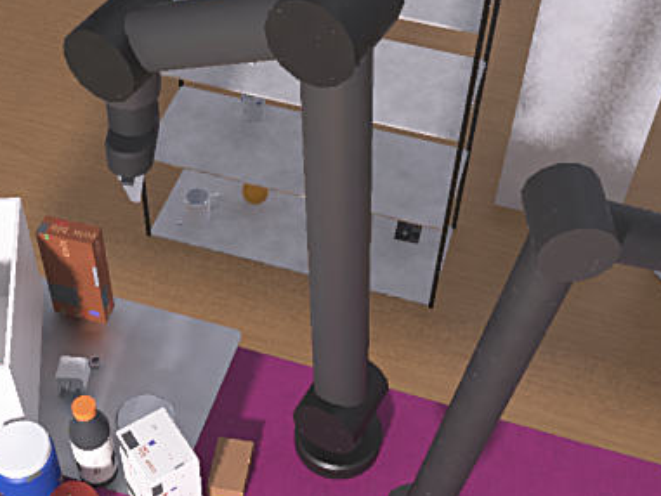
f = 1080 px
Prompt: which is nearer, the box located at (229,469) or pixel (536,413)
Response: The box located at (229,469)

Prompt: I'd like the distance from the camera to pixel (4,476).
Response: ~1.39 m

Prompt: Give me the range from the camera to pixel (26,477).
Response: ~1.39 m

